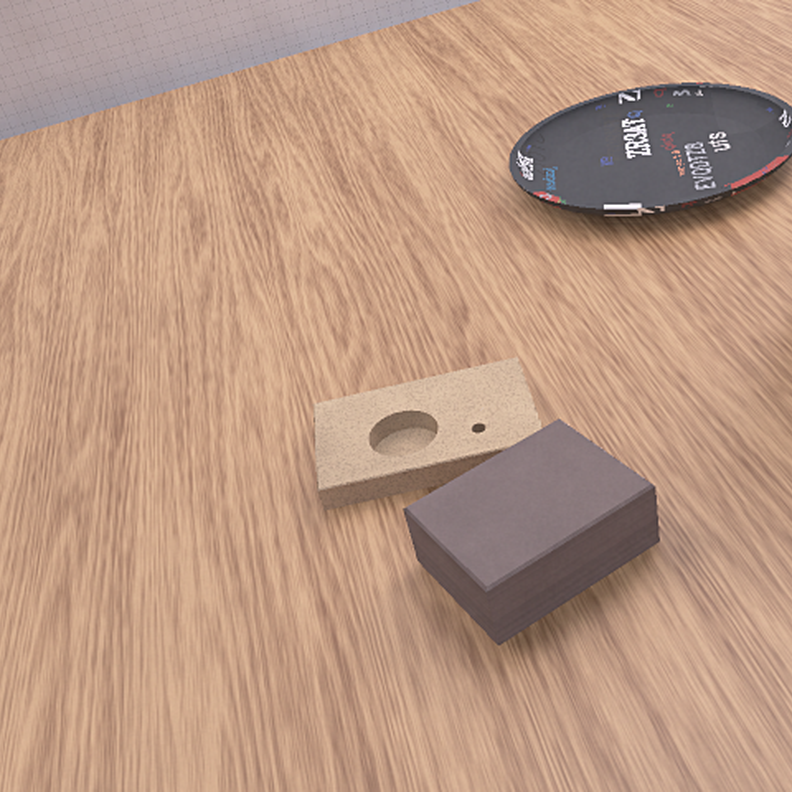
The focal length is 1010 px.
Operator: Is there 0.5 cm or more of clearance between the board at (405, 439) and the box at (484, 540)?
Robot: Yes
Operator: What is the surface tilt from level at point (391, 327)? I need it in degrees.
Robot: 0
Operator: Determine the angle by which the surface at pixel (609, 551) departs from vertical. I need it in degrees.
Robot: 0
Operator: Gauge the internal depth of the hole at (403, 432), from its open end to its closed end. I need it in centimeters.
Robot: 0.8
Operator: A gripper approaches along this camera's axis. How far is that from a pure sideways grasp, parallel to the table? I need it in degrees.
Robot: 36
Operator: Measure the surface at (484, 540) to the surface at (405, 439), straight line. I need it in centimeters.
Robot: 8.4
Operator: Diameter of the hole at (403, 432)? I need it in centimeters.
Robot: 2.5
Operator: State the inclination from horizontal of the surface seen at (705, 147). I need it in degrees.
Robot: 0
